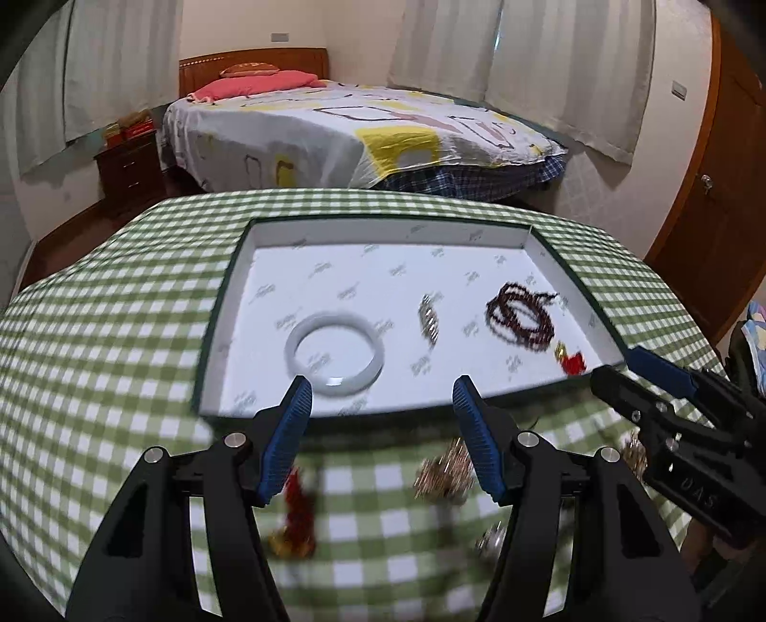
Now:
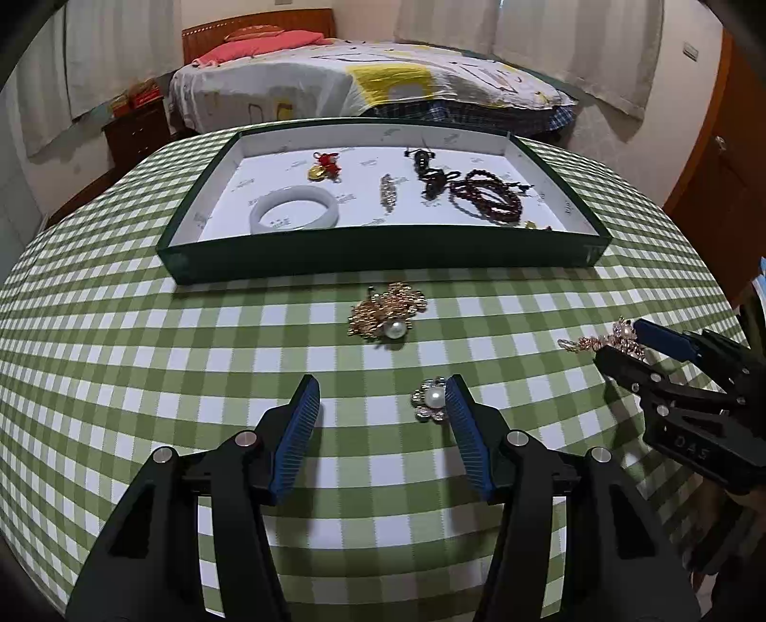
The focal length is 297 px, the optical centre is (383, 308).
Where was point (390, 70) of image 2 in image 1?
[400, 135]
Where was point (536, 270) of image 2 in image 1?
[566, 397]
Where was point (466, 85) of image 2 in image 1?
[469, 148]
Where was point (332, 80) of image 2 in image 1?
[340, 144]
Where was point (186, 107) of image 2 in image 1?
[179, 144]
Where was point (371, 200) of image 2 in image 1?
[411, 328]
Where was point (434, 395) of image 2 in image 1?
[495, 542]
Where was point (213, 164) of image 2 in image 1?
[230, 268]
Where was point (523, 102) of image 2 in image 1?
[520, 157]
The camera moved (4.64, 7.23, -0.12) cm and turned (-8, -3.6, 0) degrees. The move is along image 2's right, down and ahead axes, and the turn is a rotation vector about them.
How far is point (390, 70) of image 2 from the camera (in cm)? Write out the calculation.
In image 1: (400, 135)
Lens distortion: too large to triangulate
Depth ~ 43.3 cm
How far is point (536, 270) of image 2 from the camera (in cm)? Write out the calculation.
In image 1: (566, 397)
Lens distortion: too large to triangulate
Depth ~ 19.6 cm
